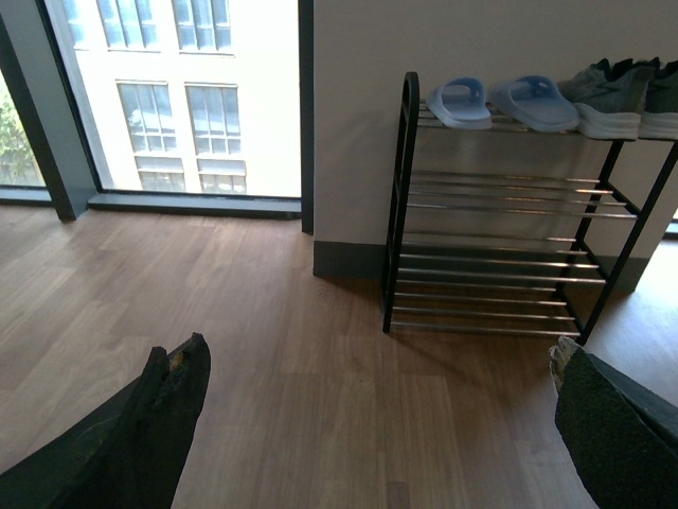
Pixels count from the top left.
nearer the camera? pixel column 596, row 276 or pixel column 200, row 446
pixel column 200, row 446
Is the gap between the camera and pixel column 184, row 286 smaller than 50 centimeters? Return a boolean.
false
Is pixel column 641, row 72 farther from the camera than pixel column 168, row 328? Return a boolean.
false
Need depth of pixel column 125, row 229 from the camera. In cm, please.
133.7 centimeters
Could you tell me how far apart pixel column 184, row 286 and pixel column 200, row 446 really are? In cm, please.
47.5 centimeters
